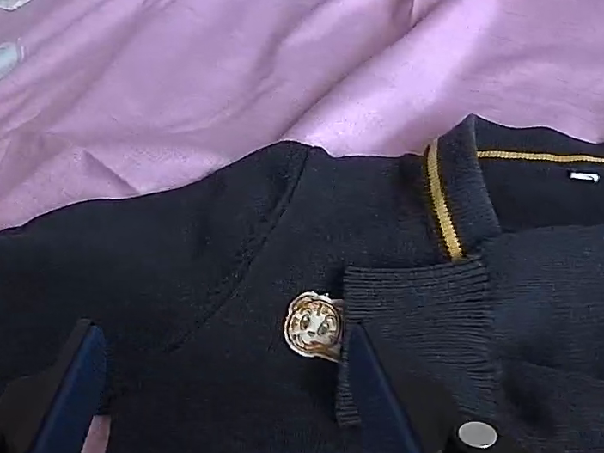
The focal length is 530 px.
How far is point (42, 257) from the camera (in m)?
0.25
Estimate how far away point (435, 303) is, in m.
0.18
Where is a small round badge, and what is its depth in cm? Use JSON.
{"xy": [314, 323], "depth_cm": 20.0}
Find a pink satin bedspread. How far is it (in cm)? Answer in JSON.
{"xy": [398, 42], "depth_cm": 30.9}
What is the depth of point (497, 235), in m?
0.19
